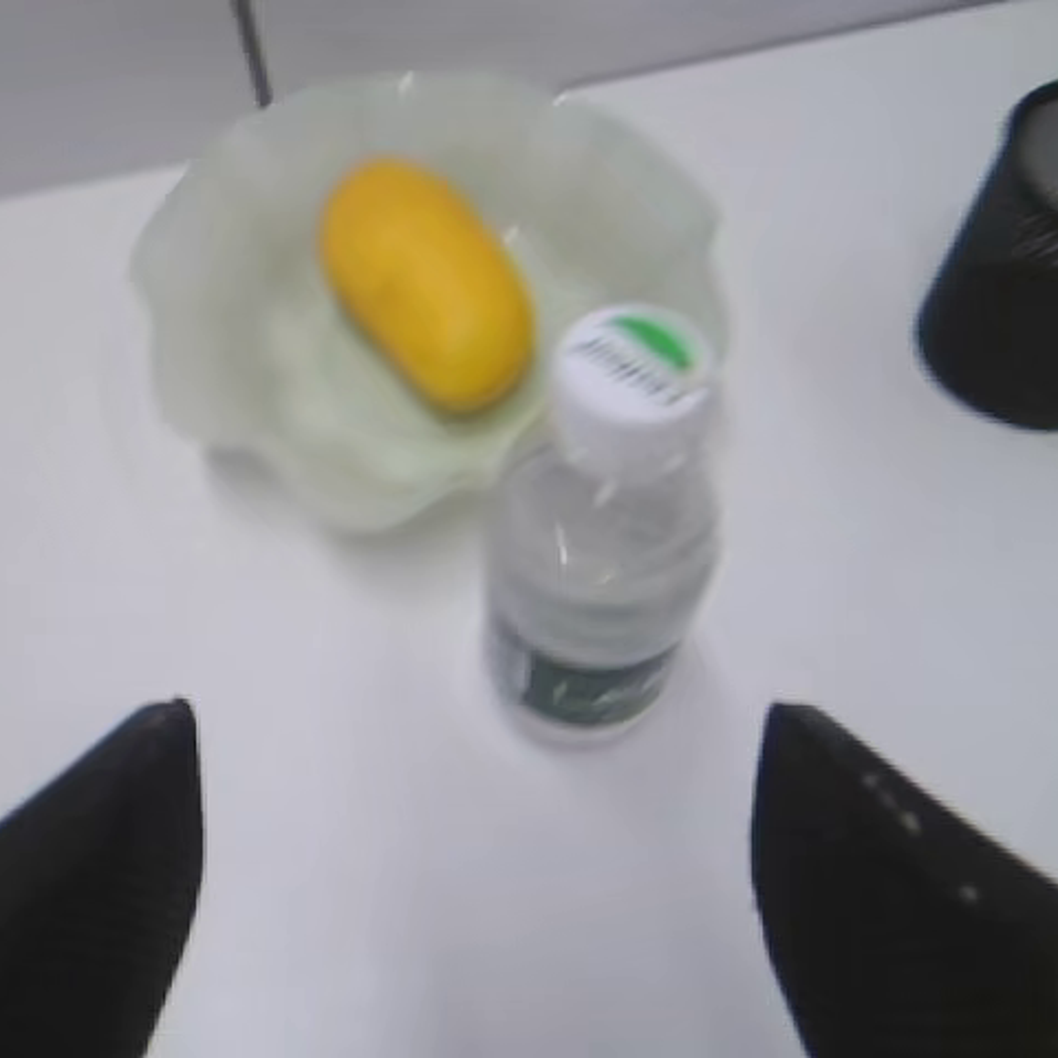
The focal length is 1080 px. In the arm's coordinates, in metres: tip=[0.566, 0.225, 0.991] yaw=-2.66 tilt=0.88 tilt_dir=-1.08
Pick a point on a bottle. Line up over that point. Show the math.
Bottle: at (602, 554)
Where the gripper would land: (466, 996)
Offset right in the image ≈ 0.032 m
Offset up in the image ≈ 0.083 m
Image right, in the arm's axes = (cos(yaw), sin(yaw)) = (cos(-2.66), sin(-2.66)) = (-0.886, -0.463)
Image up, in the arm's axes = (-sin(yaw), cos(yaw)) = (0.463, -0.886)
Move = offset right × image right + offset up × image up = 0.032 × (-0.886, -0.463) + 0.083 × (0.463, -0.886) = (0.010, -0.088) m
New position = tip + move = (0.566, 0.225) + (0.010, -0.088) = (0.576, 0.137) m
Length of the move = √(0.010² + (-0.088)²) = 0.089 m
Lined up before the move (within 0.02 m)? 0.089 ≥ 0.02, so no
